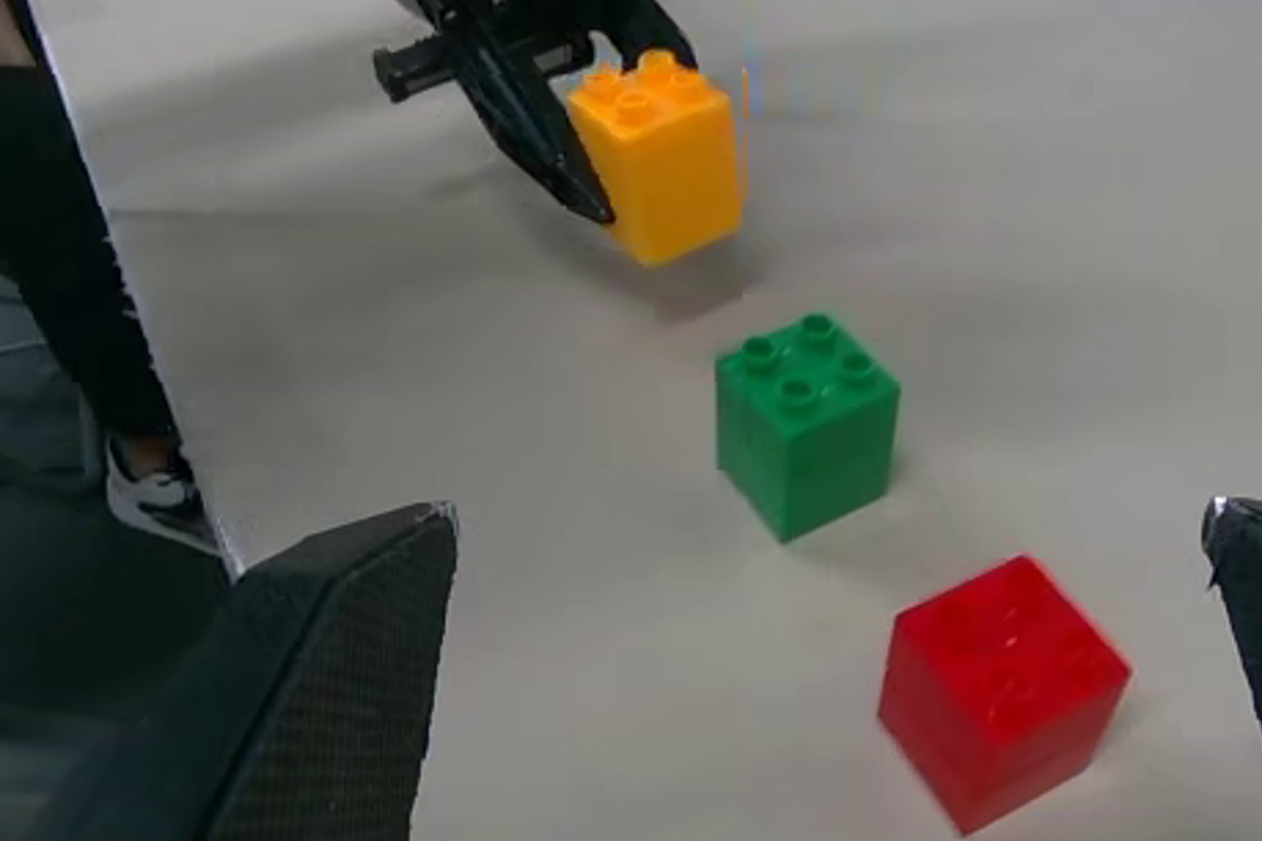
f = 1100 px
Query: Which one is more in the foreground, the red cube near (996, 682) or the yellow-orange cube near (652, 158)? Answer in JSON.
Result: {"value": "red cube"}
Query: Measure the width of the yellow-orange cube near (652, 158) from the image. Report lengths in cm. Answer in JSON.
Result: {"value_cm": 3.5}
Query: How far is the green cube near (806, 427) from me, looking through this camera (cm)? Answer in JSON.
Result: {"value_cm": 22.9}
